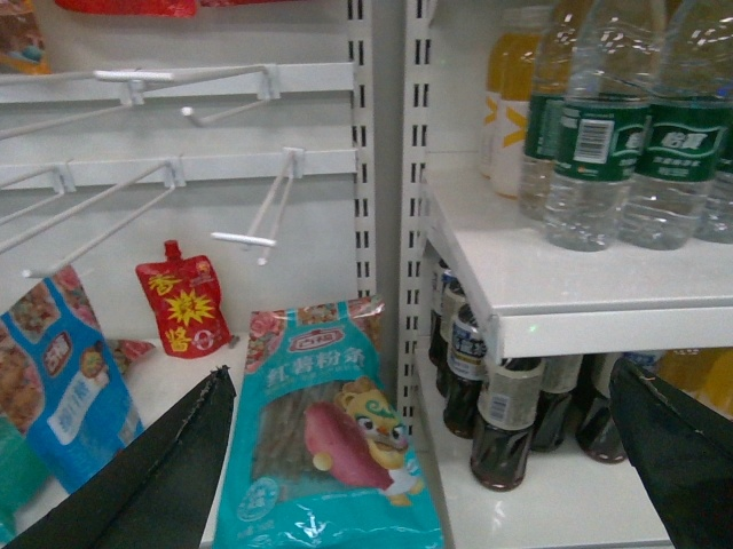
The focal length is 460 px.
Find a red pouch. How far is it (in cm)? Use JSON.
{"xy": [181, 288], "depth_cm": 62.1}
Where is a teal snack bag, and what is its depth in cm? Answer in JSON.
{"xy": [64, 397], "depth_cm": 40.0}
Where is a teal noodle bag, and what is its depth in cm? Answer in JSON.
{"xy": [324, 474], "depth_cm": 43.6}
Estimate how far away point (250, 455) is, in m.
0.483
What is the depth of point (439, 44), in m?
0.548
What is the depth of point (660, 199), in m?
0.372
